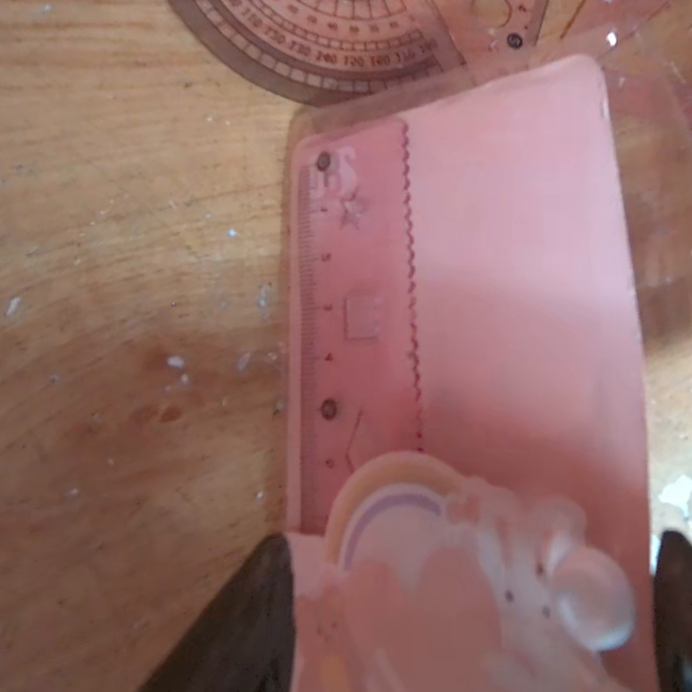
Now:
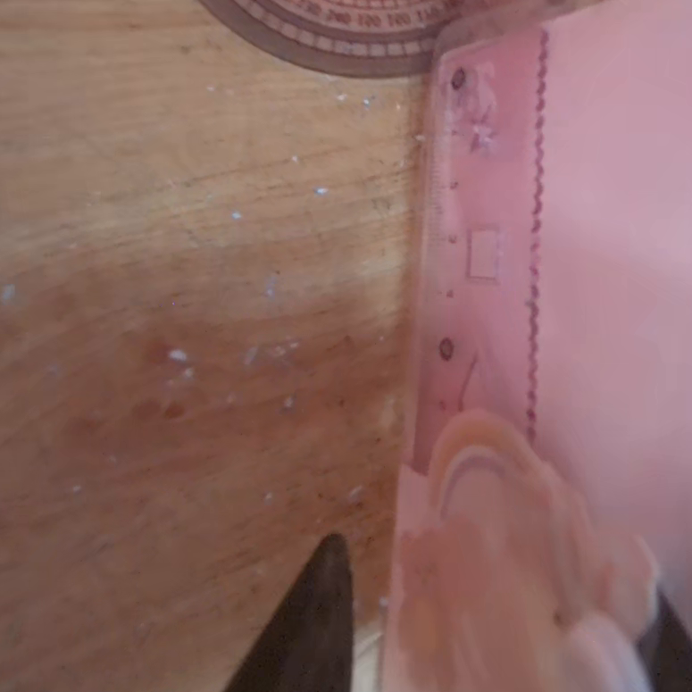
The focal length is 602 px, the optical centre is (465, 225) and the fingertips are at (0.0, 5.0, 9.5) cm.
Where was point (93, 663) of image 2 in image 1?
[86, 666]
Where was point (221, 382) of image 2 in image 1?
[216, 387]
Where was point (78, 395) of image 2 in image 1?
[78, 401]
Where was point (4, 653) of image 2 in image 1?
out of view
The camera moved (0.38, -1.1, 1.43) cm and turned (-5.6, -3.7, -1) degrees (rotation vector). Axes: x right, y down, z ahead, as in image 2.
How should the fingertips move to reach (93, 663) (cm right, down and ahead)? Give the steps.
Match in image 1: (86, 666)
Lens distortion: small
Without the rotation = (86, 666) rotated by (5.6, 3.7, 1) degrees = (153, 562)
Shift in y = 562 - 663 = -101 px
Pixels from centre = 562 - 225 = 337 px
Depth = (focal length · move down - pixels from centre · move ahead) / shift = (602 · (-1.1) - 337 · 1.43) / (-101) = (-662.2 - 481.91) / (-101) = -1144.11 / (-101) = 11.3 cm
Right of the camera ≈ -7.0 cm
Down from the camera ≈ 7.8 cm
From the fingertips = (right, down, depth) - fingertips = (-7.0, 7.8, 11.3) - (0.0, 5.0, 9.5) = (-7.0, 2.8, 1.8) cm
Between the fingers? no
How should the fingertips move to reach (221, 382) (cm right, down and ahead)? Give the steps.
Match in image 1: (216, 387)
Lens distortion: small
Without the rotation = (216, 387) rotated by (5.6, 3.7, 1) degrees = (263, 318)
Shift in y = 318 - 382 = -64 px
Pixels from centre = 318 - 225 = 93 px
Depth = (focal length · move down - pixels from centre · move ahead) / shift = (602 · (-1.1) - 93 · 1.43) / (-64) = (-662.2 - 132.99) / (-64) = -795.19 / (-64) = 12.4 cm
Right of the camera ≈ -5.0 cm
Down from the camera ≈ 3.0 cm
From the fingertips = (right, down, depth) - fingertips = (-5.0, 3.0, 12.4) - (0.0, 5.0, 9.5) = (-5.0, -2.0, 2.9) cm
Between the fingers? no
